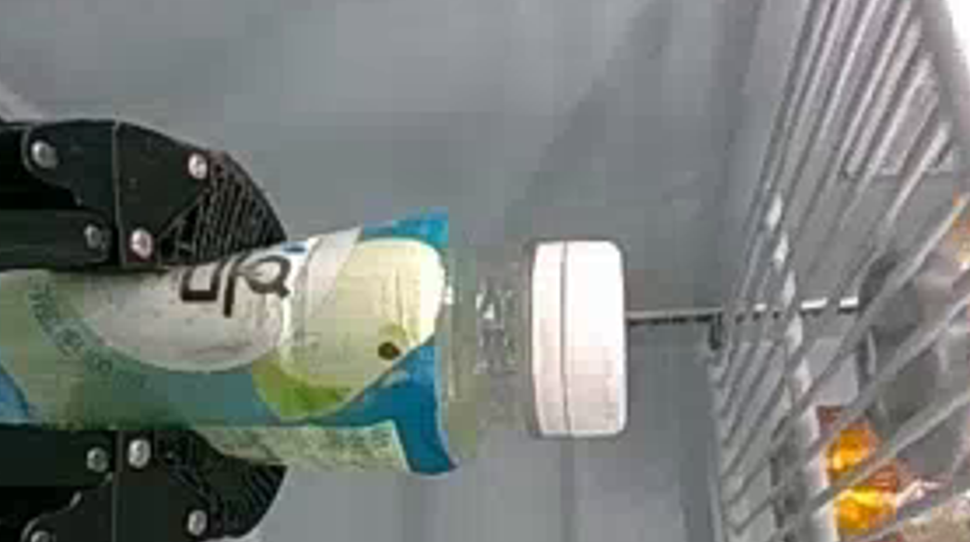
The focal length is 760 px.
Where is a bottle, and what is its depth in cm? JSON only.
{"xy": [344, 347], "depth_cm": 14.4}
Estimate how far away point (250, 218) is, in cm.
17.4
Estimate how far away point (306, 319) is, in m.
0.144
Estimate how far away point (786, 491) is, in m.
0.316
